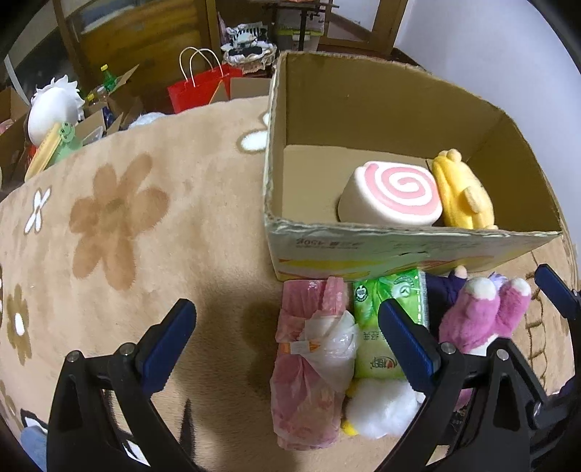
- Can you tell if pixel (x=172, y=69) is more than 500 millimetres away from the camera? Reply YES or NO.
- YES
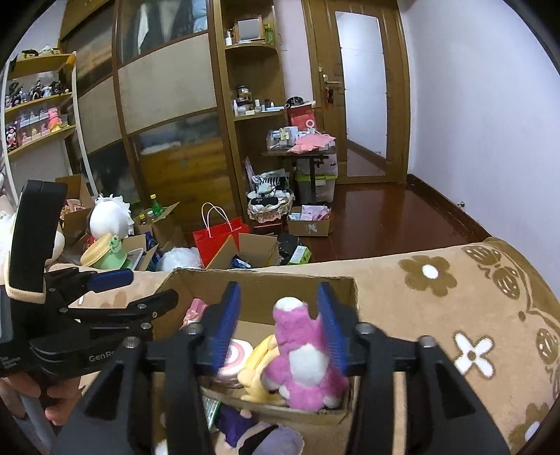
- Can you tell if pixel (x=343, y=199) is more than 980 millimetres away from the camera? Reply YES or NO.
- YES
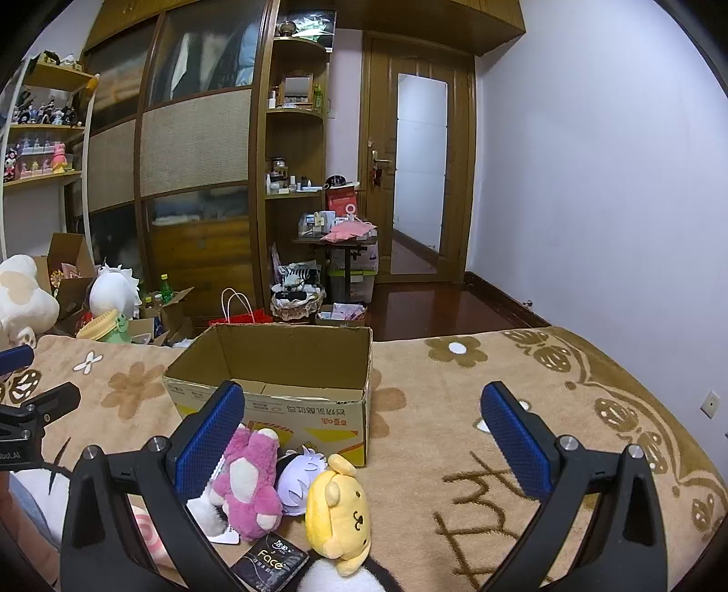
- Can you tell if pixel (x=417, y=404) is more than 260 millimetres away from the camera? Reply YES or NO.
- YES
